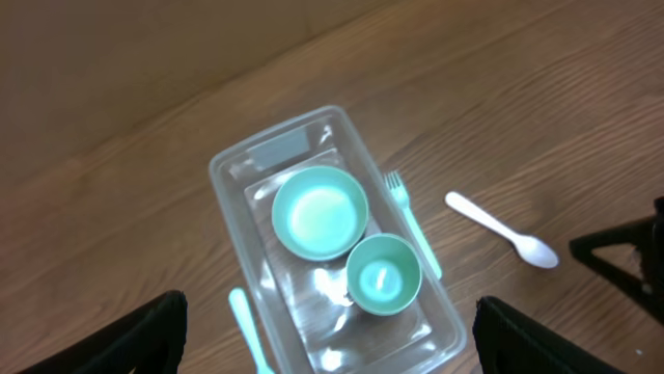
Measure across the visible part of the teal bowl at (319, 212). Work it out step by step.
True size ≈ 12.2 cm
Edges: (272, 213), (368, 213)
Size in pixels = 368 - 272 = 96 px
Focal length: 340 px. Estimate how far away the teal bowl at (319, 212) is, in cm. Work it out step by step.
Distance from the camera = focal length × true size / size in pixels = 340 × 12.2 / 96 = 43.2 cm
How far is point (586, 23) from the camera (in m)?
0.567
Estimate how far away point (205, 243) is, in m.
0.482
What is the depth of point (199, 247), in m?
0.481
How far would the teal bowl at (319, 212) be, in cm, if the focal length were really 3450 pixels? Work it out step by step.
Distance from the camera = focal length × true size / size in pixels = 3450 × 12.2 / 96 = 438.4 cm
